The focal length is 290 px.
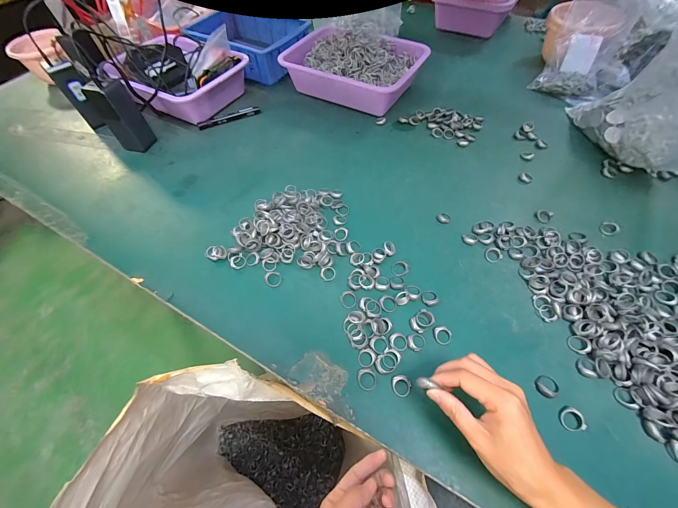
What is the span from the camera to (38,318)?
1260 mm

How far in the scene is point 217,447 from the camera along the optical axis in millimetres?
902

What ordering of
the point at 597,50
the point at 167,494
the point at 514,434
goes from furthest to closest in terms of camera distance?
the point at 597,50 → the point at 167,494 → the point at 514,434

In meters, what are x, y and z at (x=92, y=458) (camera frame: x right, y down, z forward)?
(-0.292, 0.243, 0.348)

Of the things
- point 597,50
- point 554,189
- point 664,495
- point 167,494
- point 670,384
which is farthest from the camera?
point 597,50

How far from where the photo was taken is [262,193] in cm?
58.5

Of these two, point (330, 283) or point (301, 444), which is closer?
point (330, 283)

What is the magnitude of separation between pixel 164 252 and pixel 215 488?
0.494m

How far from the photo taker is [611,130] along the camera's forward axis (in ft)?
1.809

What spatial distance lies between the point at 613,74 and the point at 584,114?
0.165m

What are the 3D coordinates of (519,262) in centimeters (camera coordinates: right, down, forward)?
(26.9, 1.3, 43.8)

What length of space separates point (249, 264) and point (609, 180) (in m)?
0.655

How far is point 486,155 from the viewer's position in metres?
0.588

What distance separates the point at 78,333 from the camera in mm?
1217

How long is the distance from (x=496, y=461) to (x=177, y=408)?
0.515m

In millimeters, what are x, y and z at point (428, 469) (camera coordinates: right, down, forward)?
(94, 228, 311)

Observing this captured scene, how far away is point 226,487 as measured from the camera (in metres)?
0.589

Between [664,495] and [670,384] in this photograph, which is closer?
[664,495]

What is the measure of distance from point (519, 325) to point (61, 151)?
38.24 inches

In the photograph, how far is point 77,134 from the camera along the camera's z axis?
683 mm

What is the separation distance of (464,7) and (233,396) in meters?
1.159

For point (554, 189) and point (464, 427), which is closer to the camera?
point (464, 427)

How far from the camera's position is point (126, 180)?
0.610m
